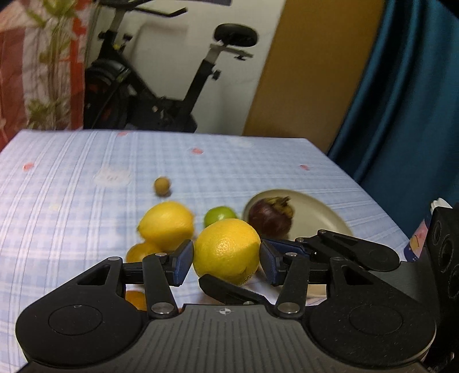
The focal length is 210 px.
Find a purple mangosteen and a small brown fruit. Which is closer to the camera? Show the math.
Purple mangosteen: at (269, 219), depth ~ 24.9 cm
Small brown fruit: at (161, 186), depth ~ 29.5 cm
Compare the depths: 24.9 < 29.5
Closer to the camera: purple mangosteen
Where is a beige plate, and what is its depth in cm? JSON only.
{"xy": [324, 217], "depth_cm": 33.1}
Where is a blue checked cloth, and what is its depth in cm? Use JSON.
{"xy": [71, 186], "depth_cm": 26.7}
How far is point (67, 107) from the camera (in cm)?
77.7
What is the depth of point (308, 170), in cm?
48.7
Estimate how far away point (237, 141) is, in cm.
51.7
